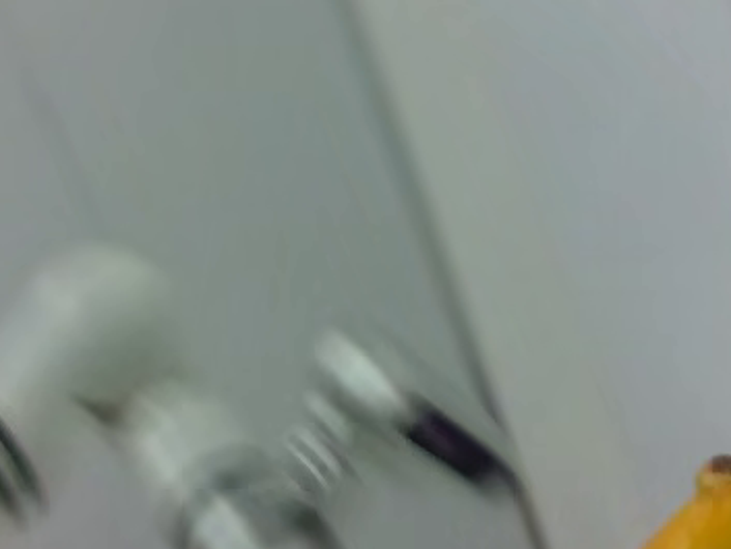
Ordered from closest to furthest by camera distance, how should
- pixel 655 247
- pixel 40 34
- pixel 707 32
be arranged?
pixel 707 32
pixel 655 247
pixel 40 34

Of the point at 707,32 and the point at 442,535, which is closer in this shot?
the point at 707,32

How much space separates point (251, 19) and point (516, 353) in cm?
45.6

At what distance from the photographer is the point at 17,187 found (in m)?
1.35

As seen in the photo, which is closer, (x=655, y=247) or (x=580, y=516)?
(x=655, y=247)

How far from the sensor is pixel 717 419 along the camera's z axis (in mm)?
924

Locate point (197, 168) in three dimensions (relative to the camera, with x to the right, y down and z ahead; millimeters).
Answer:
(-184, -116, 1376)

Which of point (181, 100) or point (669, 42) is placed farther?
point (181, 100)

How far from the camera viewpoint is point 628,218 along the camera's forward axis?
0.94 meters

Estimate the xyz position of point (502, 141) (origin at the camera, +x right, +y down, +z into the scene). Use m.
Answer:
(0.122, -0.119, 1.135)

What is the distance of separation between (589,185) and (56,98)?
2.035 feet

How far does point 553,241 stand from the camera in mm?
1101

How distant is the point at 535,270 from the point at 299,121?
35.6 centimetres

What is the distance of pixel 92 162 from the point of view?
1.35m

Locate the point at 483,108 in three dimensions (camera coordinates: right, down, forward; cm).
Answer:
(10.7, -15.0, 115.0)

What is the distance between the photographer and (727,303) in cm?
84.9

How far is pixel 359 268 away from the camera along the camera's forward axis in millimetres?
1435

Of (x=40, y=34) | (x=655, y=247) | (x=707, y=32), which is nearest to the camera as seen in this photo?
(x=707, y=32)

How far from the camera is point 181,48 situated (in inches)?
53.09

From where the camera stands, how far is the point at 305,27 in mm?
1372

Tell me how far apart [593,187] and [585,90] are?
0.09 m

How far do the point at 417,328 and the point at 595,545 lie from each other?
0.32m

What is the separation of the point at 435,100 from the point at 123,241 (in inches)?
15.00
